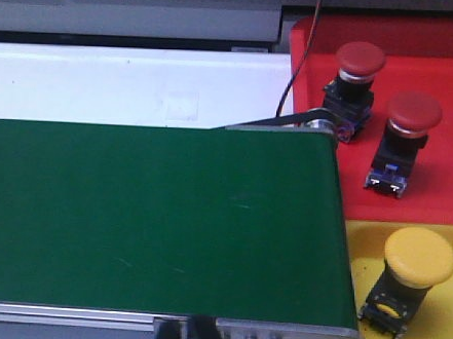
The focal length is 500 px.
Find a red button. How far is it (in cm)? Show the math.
Pixel: (360, 58)
Edges: (338, 62), (384, 55)
Span in the image = sqrt((384 - 338)**2 + (62 - 55)**2) = 47 px
True span ~ 3.5 cm
Distance = focal length * true span / span in the image = 500 * 3.5 / 47 = 37.2 cm
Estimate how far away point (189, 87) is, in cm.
50.4
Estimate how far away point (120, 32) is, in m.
0.544
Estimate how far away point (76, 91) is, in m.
0.505
